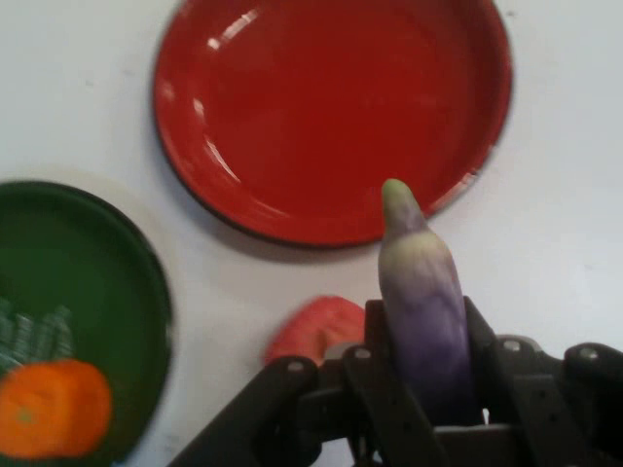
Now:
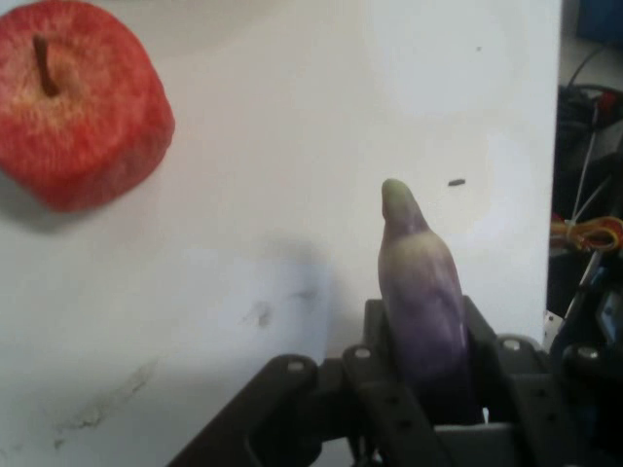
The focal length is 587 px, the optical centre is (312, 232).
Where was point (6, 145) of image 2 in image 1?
hidden
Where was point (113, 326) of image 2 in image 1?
out of view
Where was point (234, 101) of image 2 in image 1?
hidden
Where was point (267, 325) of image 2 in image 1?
out of view
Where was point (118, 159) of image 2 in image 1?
hidden
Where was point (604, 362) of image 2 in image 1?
on the gripper
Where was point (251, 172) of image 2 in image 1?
hidden
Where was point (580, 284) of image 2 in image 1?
out of view
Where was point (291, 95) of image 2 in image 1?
hidden
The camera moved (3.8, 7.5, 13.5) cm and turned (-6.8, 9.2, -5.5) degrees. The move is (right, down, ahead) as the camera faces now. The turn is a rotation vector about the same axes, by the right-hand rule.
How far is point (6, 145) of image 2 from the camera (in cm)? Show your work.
In image 1: hidden, so can't triangulate
Estimated depth ≈ 19.0 cm
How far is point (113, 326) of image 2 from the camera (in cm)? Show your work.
In image 1: out of view, so can't triangulate
Estimated depth ≈ 24.3 cm
